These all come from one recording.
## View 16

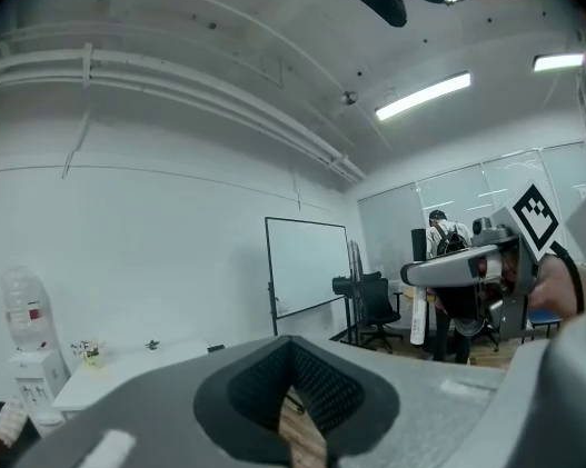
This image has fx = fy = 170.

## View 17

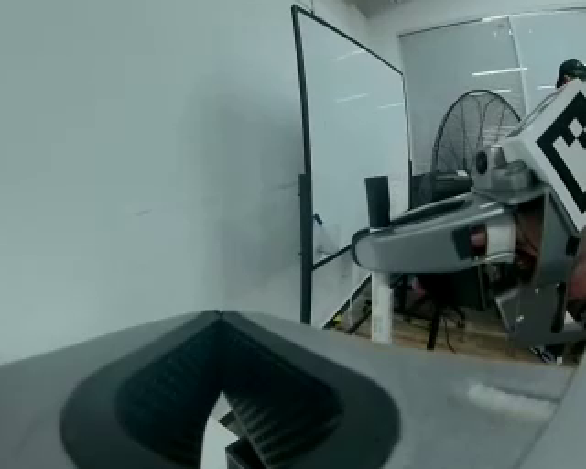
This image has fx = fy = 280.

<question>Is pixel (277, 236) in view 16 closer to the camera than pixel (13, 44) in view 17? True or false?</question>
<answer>False.</answer>
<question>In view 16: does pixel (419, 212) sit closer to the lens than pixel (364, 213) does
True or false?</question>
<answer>True.</answer>
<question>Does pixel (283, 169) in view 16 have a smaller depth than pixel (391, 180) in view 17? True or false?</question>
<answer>False.</answer>
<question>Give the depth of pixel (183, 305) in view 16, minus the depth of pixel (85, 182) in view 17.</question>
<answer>1.7ft.</answer>
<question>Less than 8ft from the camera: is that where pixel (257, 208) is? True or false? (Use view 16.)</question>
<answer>True.</answer>
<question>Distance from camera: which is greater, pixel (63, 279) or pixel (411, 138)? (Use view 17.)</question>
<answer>Pixel (411, 138).</answer>
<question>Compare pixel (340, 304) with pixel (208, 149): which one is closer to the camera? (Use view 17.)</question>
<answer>Pixel (208, 149).</answer>
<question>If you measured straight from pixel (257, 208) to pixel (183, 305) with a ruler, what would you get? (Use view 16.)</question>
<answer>Approx. 3.8ft.</answer>
